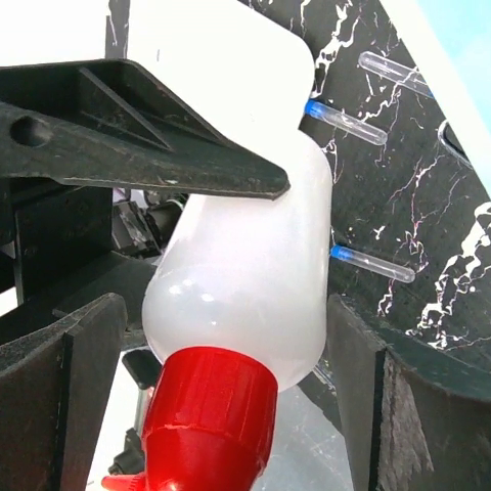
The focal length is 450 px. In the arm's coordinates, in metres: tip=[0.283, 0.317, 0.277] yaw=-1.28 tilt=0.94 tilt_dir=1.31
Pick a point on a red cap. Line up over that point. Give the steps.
Red cap: pixel (205, 419)
Spot straight below the gripper: (222, 302)
Gap right in the picture ≈ 0.036 m, after correcting for the viewing angle (in raw pixels, the point is left of the landing spot)
Gap up in the picture ≈ -0.002 m
Picture right, in the arm's axes = (cos(yaw), sin(yaw)) = (cos(-1.28), sin(-1.28)) = (0.287, -0.958)
Picture up, in the arm's axes = (-sin(yaw), cos(yaw)) = (0.958, 0.287)
Move = gap right · picture right + gap up · picture up = 0.036 · (0.287, -0.958) + (-0.002) · (0.958, 0.287) = (0.008, -0.035) m
Target = tip + move = (0.283, 0.317) + (0.008, -0.035) = (0.291, 0.282) m
Distance to move = √(0.008² + (-0.035)²) = 0.036 m
Lined up before the move (within 0.02 m)? 0.036 ≥ 0.02, so no
